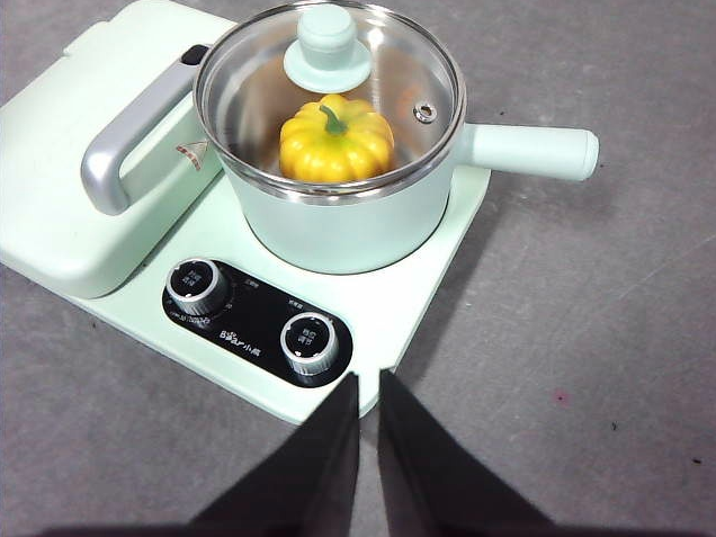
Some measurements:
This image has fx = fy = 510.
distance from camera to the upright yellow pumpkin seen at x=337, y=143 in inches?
13.2 inches
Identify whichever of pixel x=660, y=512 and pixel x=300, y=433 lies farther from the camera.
pixel x=660, y=512
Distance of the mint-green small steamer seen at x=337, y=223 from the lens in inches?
11.4 inches
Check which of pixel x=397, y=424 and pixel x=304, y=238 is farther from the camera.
pixel x=304, y=238
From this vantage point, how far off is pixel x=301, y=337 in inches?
11.9 inches
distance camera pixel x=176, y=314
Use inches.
13.0 inches
